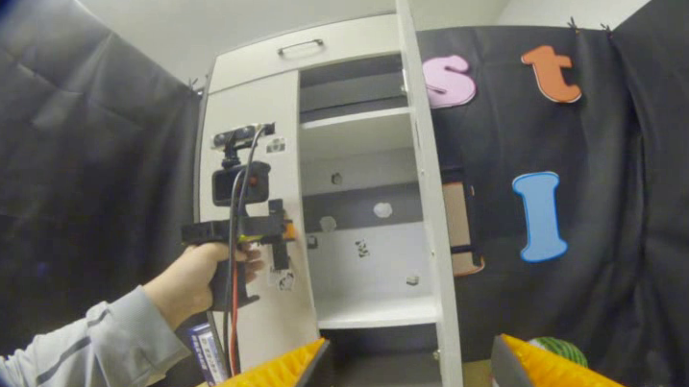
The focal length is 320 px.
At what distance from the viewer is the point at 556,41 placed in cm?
84.0

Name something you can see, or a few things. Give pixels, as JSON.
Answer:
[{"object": "grey sleeve", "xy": [80, 361]}]

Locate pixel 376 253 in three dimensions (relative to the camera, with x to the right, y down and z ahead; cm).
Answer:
(8.8, 19.2, 85.8)

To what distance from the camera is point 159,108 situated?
3.267 feet

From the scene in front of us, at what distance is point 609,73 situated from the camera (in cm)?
73.5

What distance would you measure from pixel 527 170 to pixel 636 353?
3.006 feet

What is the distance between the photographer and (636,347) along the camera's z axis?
0.581 meters

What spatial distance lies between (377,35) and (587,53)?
83.9cm

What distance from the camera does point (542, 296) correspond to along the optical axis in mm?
764

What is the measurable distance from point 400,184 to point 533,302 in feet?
1.971

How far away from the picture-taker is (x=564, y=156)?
78.7cm

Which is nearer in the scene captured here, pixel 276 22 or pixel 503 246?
pixel 503 246

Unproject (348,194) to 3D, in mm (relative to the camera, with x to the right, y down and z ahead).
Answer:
(11, 3, 908)

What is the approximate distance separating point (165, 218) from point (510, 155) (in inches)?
47.96

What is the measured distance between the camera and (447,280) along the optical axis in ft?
0.901

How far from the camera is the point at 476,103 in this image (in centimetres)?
90.5

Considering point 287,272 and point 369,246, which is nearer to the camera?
point 287,272
